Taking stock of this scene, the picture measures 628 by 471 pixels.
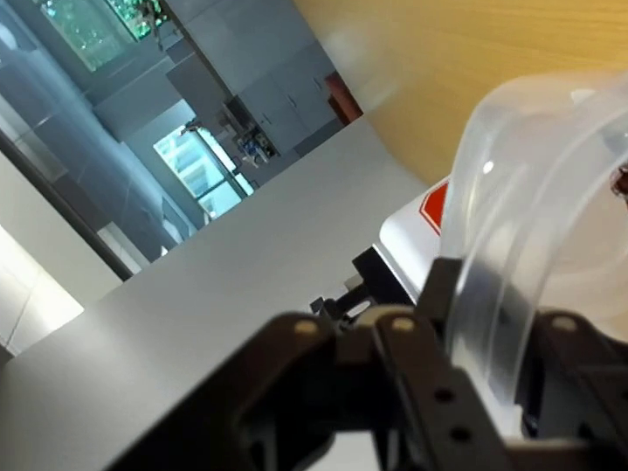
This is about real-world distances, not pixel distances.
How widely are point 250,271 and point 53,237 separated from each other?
1.504 meters

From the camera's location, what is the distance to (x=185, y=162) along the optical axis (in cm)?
425.7

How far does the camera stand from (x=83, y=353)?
1305mm

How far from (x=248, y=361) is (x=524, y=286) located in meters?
0.058

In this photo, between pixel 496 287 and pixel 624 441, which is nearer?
pixel 624 441

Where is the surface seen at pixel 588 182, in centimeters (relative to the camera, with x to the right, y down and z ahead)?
(5.5, -1.1, 12.5)

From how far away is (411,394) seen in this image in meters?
0.099

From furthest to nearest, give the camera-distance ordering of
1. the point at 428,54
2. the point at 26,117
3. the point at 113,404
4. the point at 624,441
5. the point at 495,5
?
the point at 26,117, the point at 113,404, the point at 428,54, the point at 495,5, the point at 624,441

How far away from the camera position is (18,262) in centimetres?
210.4

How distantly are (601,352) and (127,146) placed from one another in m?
4.404

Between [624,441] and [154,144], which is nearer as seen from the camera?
[624,441]

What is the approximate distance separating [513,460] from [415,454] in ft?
0.044

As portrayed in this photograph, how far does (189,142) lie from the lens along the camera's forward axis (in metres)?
4.237

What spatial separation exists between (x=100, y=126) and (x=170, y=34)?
75.3cm

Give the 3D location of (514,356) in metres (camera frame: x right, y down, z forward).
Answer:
(0.041, 0.025, 0.130)

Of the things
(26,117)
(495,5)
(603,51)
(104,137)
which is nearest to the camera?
(603,51)

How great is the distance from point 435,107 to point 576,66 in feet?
1.557

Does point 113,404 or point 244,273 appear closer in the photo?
point 113,404

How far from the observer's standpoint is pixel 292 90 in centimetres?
410.8

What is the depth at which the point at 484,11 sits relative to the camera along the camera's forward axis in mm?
590

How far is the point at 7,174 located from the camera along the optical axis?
2.420 meters

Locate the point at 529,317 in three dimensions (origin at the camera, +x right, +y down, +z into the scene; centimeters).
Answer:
(4.3, 1.6, 12.6)

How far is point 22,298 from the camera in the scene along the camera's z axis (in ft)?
6.575
